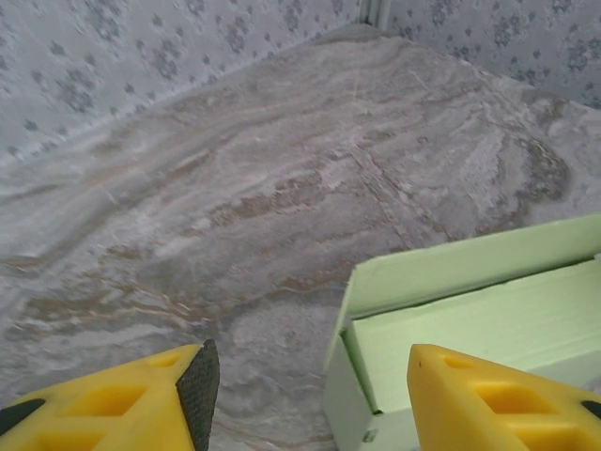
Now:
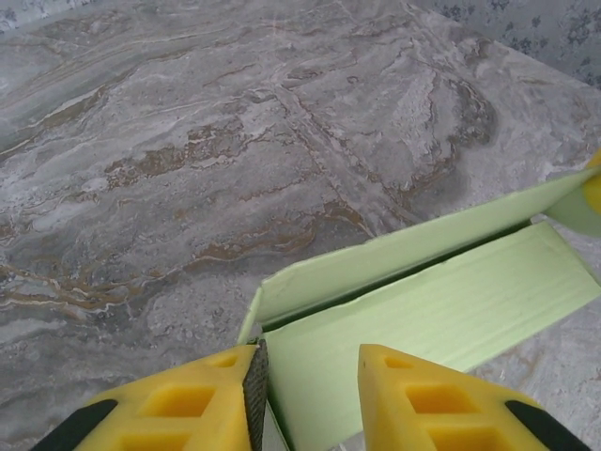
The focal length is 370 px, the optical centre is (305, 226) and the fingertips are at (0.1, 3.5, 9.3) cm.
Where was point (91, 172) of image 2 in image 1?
[199, 213]
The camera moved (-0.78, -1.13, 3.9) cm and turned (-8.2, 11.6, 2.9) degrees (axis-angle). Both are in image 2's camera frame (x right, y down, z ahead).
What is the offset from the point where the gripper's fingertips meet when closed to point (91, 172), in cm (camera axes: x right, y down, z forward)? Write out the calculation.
Match in image 1: (199, 213)
Lens distortion: small, but there's too little parallax to triangulate reliably
Estimated depth ~ 27.1 cm
Right of the camera = (x - centre x) * depth / focal length = (91 - 305) * 27.1 / 370 = -15.7 cm
Down from the camera = (y - centre y) * depth / focal length = (172 - 226) * 27.1 / 370 = -4.0 cm
Offset = (right, down, depth) - fingertips = (-15.7, -4.0, 27.1) - (0.1, 3.5, 9.3) = (-15.8, -7.5, 17.8) cm
Between the fingers? no
